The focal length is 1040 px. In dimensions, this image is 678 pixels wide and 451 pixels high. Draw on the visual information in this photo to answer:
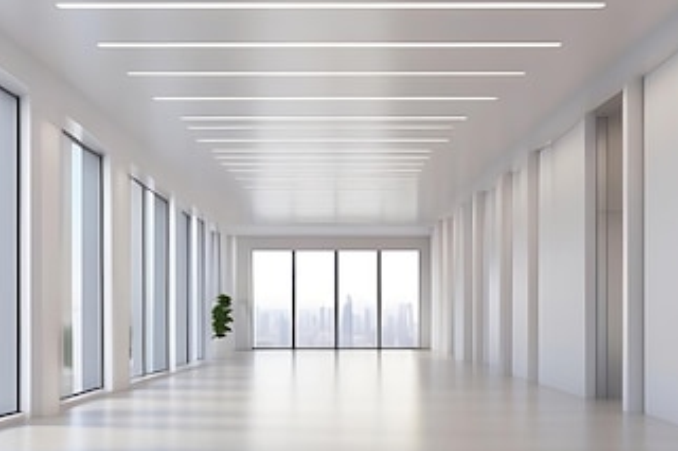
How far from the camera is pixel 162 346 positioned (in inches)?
1148

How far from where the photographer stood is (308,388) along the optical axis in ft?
70.8

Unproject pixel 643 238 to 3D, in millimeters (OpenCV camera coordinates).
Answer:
(4581, 200, 15801)

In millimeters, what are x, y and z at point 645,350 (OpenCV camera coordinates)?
(4563, 1868, 15519)

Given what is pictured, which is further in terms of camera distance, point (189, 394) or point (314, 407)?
point (189, 394)

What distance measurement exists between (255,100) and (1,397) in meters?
6.37

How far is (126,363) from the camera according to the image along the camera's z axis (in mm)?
21461

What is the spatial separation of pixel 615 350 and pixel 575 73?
521cm

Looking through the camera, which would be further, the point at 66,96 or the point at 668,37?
the point at 66,96

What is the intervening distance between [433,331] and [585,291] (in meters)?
27.1

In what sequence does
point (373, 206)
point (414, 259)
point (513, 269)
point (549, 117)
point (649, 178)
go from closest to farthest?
point (649, 178), point (549, 117), point (513, 269), point (373, 206), point (414, 259)

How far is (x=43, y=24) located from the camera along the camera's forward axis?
43.8 ft

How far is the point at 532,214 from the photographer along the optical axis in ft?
75.5

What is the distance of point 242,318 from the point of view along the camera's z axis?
47.3 metres

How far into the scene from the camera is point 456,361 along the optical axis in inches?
1333

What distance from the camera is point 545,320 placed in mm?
22005

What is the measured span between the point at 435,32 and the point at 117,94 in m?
6.27

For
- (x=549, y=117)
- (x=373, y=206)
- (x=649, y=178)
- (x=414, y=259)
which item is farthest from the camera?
(x=414, y=259)

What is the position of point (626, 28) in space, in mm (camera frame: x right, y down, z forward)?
(3747, -2561, 13869)

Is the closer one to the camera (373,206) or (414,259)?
(373,206)

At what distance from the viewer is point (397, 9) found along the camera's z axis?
41.3ft

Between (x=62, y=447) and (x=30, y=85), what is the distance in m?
5.82

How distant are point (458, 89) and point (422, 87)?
65 cm
